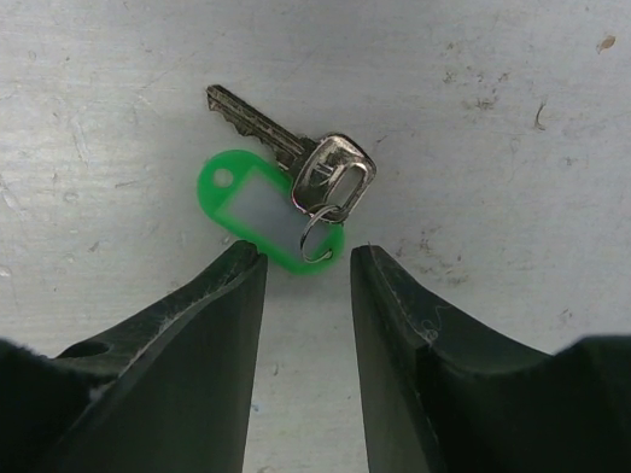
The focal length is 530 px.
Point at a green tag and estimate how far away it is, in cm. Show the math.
Location: (243, 185)
Endpoints: (204, 165), (336, 257)
Span in pixels = √((336 − 204)² + (257 − 165)²) = 161 px
Physical span ≈ 4.9 cm
Distance from the camera = focal length × physical span ÷ span in pixels = 530 × 4.9 ÷ 161 = 16.1 cm
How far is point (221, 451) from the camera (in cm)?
8.9
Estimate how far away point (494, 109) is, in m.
0.156
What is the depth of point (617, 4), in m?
0.151
